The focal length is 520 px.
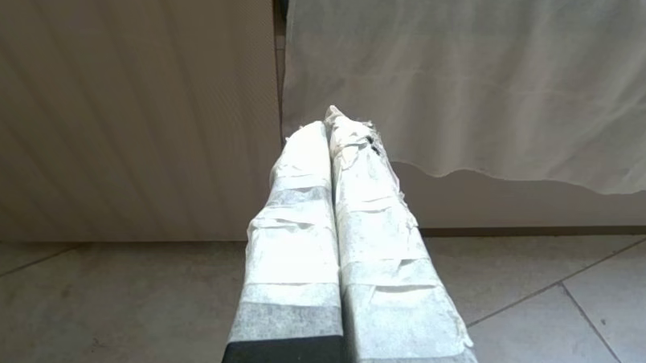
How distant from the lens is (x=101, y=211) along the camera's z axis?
0.593m

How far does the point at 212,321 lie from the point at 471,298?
1.096 ft

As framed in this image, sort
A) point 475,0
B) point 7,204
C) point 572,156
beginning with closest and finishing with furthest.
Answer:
point 475,0
point 572,156
point 7,204

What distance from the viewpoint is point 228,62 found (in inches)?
14.82

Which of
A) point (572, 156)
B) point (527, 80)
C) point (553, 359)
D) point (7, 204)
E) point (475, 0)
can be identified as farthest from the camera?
point (553, 359)

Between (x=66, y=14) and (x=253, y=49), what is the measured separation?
129 millimetres

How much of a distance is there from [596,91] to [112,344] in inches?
23.97

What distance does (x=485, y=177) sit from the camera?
553 mm

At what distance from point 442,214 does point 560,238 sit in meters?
0.200

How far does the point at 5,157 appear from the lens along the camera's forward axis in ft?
1.588

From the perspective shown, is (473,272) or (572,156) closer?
(572,156)

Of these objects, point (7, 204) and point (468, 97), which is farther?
point (7, 204)

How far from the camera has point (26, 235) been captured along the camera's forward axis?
64.9 centimetres

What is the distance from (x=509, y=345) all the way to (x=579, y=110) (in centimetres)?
32.7

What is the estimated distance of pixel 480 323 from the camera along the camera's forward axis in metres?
0.660

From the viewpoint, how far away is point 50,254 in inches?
27.69

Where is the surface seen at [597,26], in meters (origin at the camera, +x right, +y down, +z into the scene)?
(0.193, -0.111, 0.371)

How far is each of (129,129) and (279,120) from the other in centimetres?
13.6

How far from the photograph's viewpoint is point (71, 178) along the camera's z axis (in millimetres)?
523

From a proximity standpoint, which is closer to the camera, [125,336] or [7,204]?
[7,204]

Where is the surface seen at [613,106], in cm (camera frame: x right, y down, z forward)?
(24.3, -6.4, 44.6)

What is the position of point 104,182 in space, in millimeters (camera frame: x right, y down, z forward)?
(-235, 1, 531)

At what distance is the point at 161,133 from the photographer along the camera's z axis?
1.495ft
